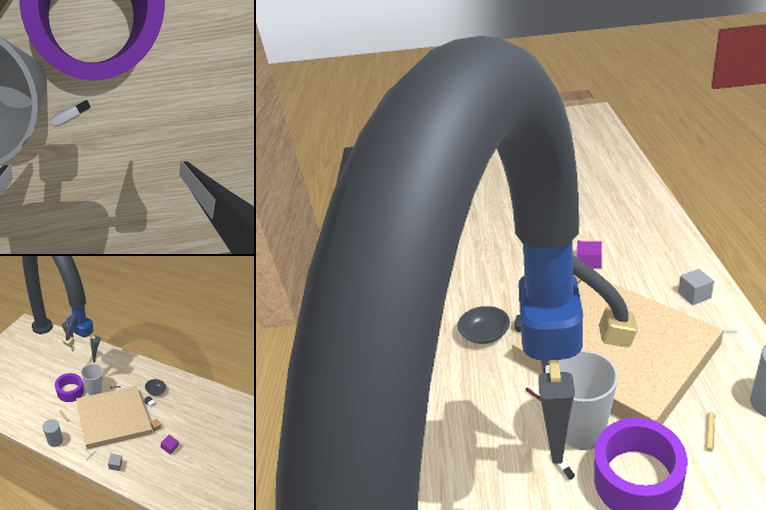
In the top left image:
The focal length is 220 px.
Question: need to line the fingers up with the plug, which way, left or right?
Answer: left

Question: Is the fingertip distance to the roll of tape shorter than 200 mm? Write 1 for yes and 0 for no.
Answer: 1

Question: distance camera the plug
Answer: 215 mm

